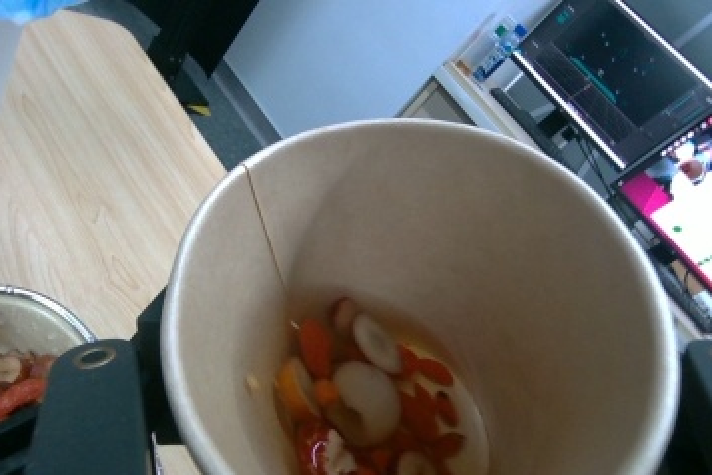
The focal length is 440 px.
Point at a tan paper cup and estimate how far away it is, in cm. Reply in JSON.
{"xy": [409, 214], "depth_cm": 11.1}
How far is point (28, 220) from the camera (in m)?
0.340
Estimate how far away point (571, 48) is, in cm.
155.3
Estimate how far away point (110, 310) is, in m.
0.337
